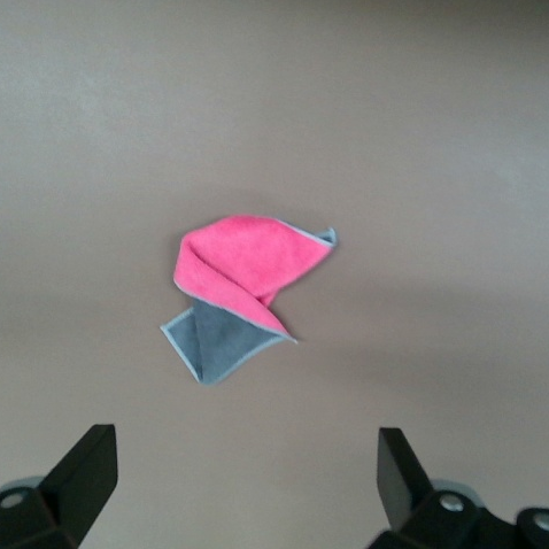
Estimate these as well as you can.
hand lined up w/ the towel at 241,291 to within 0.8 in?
No
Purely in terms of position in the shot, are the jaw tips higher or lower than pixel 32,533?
Higher
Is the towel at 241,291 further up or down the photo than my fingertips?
Up
